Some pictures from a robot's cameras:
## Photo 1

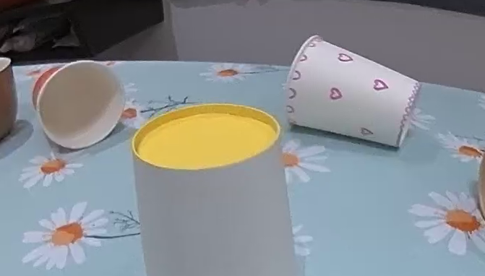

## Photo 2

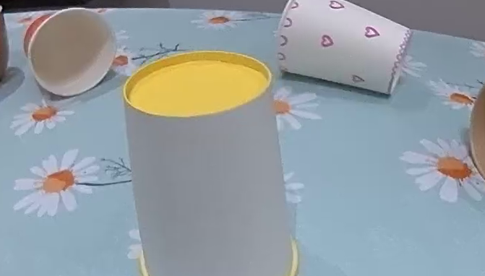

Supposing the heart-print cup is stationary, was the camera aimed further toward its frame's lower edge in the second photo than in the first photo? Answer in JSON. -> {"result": "yes"}
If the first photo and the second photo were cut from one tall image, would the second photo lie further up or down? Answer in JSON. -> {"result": "down"}
